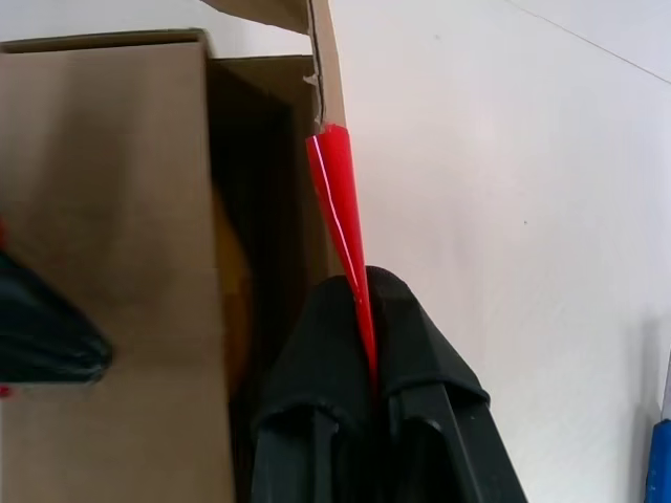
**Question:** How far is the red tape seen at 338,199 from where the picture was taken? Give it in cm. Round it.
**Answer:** 7 centimeters

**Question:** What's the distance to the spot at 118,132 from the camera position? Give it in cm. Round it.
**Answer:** 11 centimeters

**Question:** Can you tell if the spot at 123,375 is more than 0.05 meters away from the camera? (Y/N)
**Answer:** Y

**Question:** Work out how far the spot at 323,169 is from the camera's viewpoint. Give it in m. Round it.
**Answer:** 0.07 meters

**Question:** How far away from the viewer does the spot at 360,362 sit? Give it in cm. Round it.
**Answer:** 6 centimeters

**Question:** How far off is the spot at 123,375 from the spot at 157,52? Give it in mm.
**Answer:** 82 millimeters

